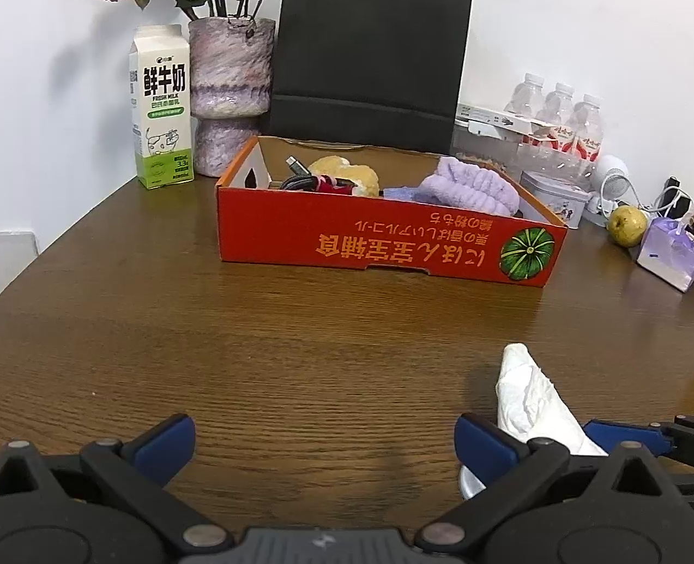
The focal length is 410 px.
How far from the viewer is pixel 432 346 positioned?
0.288m

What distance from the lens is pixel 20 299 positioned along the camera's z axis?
0.274 metres

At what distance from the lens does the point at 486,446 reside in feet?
0.365

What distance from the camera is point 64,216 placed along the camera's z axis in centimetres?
70.0

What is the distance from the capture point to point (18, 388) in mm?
195

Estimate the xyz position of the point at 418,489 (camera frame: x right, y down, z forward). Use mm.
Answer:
(38, 104, 185)

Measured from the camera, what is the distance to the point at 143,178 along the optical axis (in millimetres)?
512

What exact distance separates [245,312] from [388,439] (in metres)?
0.146

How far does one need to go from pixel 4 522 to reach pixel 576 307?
1.448ft

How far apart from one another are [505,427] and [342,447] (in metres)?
0.087

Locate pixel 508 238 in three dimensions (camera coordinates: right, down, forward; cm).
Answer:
(15.0, -4.2, 35.6)

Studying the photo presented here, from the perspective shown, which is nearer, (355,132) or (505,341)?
(505,341)

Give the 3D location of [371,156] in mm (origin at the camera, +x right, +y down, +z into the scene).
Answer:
(34, -170, 535)

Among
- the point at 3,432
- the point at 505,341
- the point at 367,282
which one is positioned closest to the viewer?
the point at 3,432

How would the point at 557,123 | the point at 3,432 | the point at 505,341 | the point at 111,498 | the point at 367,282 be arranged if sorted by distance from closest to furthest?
the point at 111,498, the point at 3,432, the point at 505,341, the point at 367,282, the point at 557,123

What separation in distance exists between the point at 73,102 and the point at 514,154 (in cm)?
77.1

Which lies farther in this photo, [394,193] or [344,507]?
[394,193]

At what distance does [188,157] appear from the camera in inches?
20.88

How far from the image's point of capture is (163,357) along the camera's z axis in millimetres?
244

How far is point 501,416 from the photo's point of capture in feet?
0.637

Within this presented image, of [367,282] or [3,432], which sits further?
[367,282]

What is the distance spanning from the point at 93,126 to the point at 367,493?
75.9 cm

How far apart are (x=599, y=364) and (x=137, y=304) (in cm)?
38.4
